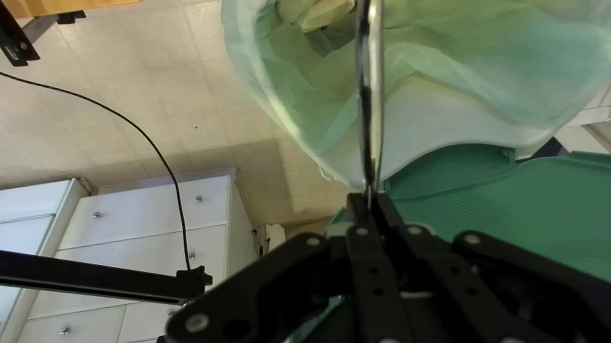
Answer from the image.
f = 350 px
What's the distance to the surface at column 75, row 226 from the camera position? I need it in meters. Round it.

1.7

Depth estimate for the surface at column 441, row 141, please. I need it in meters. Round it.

0.3

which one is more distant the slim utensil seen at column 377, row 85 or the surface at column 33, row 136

surface at column 33, row 136

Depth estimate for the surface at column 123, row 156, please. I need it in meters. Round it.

1.8

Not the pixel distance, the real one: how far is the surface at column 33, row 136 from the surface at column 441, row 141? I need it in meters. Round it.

2.0

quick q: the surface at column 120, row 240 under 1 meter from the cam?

Nope

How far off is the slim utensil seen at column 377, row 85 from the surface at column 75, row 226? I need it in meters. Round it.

1.9

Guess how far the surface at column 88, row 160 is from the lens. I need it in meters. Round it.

1.8

